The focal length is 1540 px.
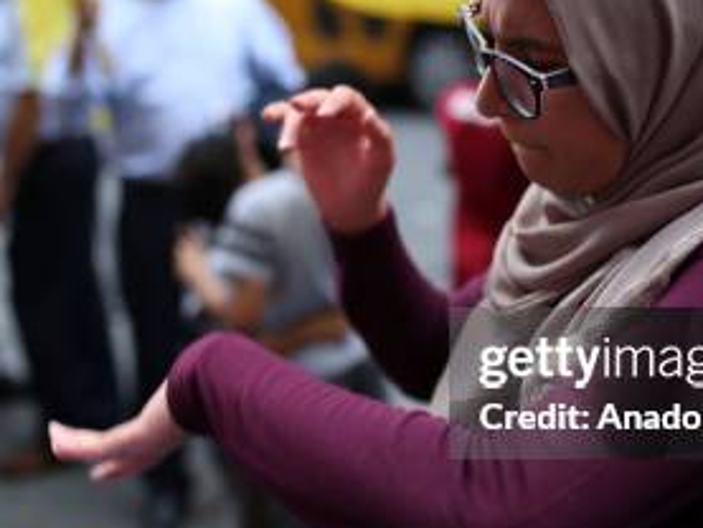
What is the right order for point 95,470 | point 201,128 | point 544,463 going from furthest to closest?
point 201,128, point 95,470, point 544,463

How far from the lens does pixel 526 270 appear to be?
5.32 feet

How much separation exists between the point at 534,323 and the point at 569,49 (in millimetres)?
312

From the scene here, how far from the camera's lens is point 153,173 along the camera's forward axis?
4915 millimetres

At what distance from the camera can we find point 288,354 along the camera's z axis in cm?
384

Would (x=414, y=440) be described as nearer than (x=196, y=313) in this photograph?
Yes

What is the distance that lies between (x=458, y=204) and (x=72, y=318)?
7.38ft

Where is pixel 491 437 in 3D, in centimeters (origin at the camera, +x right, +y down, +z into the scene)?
(12, 15, 138)

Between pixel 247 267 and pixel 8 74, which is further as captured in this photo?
pixel 8 74

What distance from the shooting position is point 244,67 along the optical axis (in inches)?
196

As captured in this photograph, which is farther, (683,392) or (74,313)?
(74,313)

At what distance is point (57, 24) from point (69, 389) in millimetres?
1326

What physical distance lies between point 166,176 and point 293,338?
4.15 ft

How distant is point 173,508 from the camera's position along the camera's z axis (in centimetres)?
473

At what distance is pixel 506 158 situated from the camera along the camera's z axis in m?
3.26

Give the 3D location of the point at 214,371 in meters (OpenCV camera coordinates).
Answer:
(-0.13, 0.11, 1.51)

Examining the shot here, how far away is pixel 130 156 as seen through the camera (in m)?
4.97

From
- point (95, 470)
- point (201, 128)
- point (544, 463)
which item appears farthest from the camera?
point (201, 128)

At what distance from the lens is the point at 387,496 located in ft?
4.46

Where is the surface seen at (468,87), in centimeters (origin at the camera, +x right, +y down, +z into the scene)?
(30, -45, 392)

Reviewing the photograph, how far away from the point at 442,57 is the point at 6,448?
650 centimetres

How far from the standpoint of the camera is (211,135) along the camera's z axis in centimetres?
415

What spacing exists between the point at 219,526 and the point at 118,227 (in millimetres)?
1015
